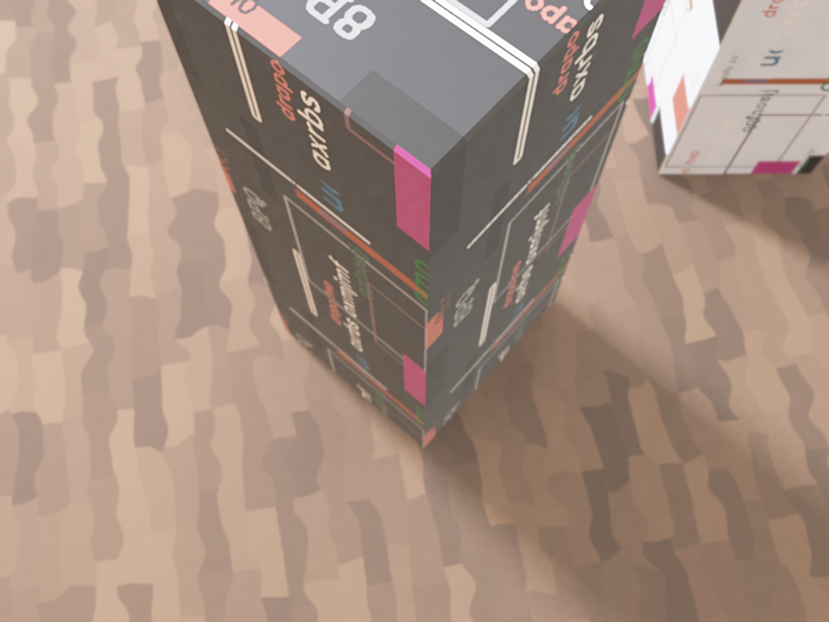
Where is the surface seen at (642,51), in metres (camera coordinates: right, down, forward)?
(0.051, -0.058, 0.197)

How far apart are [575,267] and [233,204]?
0.14m

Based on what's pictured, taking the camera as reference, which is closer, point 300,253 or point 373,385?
point 300,253

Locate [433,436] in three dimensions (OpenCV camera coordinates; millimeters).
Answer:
(7, 45, 315)

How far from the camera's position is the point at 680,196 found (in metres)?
0.35

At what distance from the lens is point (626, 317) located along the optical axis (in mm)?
333

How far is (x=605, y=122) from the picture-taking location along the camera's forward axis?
0.21 meters

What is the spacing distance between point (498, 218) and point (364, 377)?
0.12 metres

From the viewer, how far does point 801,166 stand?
0.35 meters

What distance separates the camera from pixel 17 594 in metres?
0.30

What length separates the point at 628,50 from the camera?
187mm

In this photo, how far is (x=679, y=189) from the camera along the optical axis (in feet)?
1.16

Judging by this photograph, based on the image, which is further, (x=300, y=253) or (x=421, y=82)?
(x=300, y=253)

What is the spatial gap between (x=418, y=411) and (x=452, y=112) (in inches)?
5.68

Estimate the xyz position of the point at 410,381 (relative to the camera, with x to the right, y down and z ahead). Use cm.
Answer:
(-0.1, 2.0, 25.3)

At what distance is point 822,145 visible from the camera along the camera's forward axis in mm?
336

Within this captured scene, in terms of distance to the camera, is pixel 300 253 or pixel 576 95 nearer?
pixel 576 95

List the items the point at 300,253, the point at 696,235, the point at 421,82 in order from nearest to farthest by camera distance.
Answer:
the point at 421,82
the point at 300,253
the point at 696,235

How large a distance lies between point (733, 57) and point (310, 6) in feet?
0.60

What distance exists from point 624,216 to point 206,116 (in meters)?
0.20

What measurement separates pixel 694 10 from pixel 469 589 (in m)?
0.21

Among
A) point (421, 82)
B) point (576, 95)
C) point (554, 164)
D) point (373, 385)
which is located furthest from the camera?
point (373, 385)

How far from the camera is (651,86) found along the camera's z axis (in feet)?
1.20
